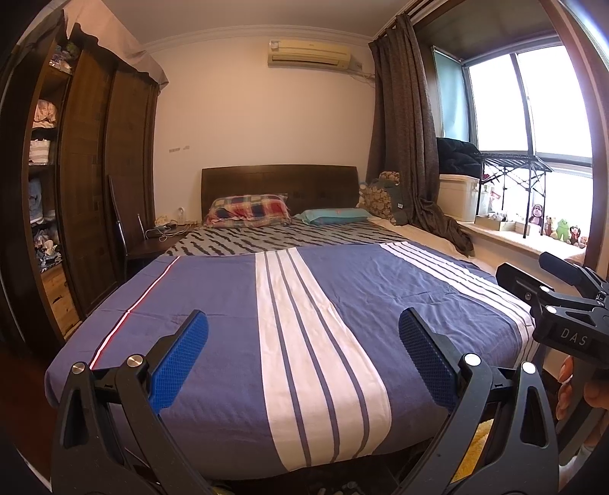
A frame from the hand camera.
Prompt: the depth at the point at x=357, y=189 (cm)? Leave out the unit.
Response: 222.5

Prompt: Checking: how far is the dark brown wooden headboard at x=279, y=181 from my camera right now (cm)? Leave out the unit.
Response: 207.8

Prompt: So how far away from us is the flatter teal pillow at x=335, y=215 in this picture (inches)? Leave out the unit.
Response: 72.2

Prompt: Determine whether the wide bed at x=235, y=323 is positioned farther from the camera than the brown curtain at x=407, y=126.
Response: no

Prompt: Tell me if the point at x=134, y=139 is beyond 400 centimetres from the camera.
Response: no

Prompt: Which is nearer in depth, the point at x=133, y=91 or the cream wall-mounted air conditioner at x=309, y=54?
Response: point at x=133, y=91

